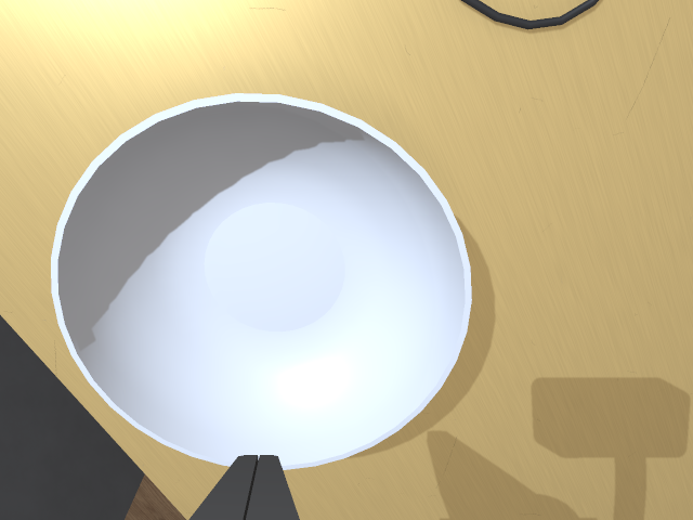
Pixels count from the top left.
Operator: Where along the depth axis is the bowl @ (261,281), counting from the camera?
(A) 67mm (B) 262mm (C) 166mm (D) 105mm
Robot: (B) 262mm
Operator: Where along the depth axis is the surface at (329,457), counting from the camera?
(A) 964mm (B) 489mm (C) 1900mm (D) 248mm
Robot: (D) 248mm
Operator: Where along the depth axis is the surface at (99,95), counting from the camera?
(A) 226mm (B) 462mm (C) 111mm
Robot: (A) 226mm
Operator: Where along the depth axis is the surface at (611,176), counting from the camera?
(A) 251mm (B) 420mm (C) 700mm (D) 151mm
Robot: (A) 251mm
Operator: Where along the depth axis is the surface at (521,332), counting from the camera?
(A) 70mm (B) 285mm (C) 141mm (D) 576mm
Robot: (B) 285mm
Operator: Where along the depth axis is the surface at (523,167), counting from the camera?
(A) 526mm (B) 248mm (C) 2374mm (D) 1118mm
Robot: (B) 248mm
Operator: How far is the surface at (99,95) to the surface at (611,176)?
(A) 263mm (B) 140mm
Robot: (A) 263mm
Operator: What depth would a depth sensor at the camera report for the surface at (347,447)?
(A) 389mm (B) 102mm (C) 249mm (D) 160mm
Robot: (C) 249mm
